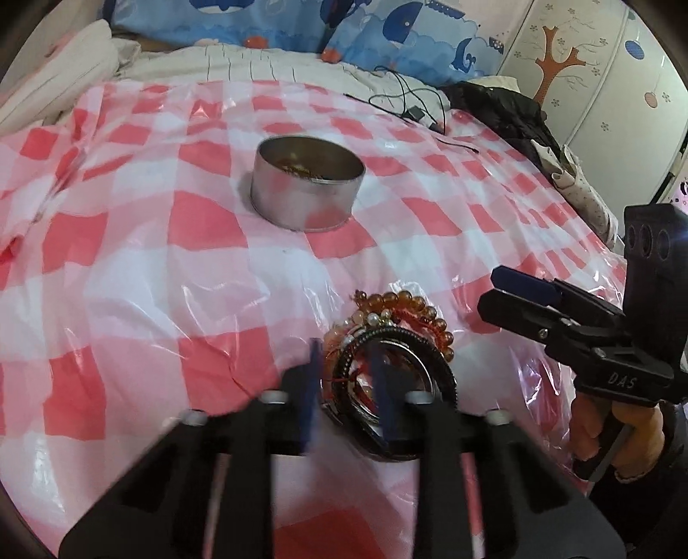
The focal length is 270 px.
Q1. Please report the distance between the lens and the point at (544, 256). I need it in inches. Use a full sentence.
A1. Measured from the camera, the point at (544, 256) is 11.1 in away.

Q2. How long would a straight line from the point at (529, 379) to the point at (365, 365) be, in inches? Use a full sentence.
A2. As the crow flies, the point at (529, 379) to the point at (365, 365) is 5.5 in.

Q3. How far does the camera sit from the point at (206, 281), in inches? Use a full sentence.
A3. The camera sees the point at (206, 281) at a depth of 5.4 in.

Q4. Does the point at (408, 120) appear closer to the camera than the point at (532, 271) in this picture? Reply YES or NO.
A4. NO

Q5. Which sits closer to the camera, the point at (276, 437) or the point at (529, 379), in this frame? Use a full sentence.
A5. Looking at the point at (276, 437) and the point at (529, 379), what sits nearer the lens is the point at (276, 437).

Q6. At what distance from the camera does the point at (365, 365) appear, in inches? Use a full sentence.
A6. The point at (365, 365) appears at a camera distance of 5.2 in.

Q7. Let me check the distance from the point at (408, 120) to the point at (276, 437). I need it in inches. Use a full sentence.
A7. Going straight from the point at (408, 120) to the point at (276, 437) covers 28.4 in.

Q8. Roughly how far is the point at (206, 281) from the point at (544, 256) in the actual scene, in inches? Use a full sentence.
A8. The estimated distance from the point at (544, 256) to the point at (206, 281) is 15.0 in.

